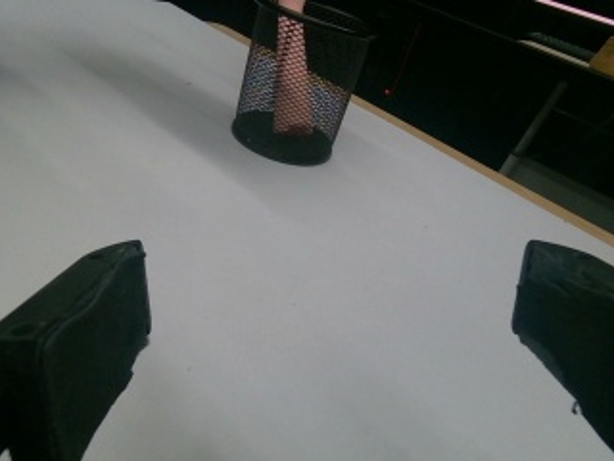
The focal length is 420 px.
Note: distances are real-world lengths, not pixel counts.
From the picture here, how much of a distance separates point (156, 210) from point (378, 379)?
14.0 cm

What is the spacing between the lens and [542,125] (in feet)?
5.024

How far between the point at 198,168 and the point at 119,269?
0.659 ft

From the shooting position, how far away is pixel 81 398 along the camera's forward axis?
0.064 metres

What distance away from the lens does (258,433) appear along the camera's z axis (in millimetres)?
142

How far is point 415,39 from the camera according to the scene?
1.757 meters

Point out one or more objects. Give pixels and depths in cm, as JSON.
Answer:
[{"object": "cup", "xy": [304, 81], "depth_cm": 28.0}, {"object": "brush handle", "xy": [292, 58], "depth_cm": 27.1}]

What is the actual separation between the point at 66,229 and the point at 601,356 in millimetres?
200

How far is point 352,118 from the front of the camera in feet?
1.447

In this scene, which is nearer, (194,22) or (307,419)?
(307,419)

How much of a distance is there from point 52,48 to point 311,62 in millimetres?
239

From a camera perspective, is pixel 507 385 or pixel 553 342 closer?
pixel 553 342

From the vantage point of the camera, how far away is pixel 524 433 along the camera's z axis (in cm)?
17.7

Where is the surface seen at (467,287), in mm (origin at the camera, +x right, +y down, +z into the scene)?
(96, 34, 252)

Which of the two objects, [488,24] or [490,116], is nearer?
[488,24]

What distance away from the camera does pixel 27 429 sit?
5.7 cm

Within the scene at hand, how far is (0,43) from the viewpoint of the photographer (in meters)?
0.327

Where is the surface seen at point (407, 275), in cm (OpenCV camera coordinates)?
(5.8, 2.6, 24.3)
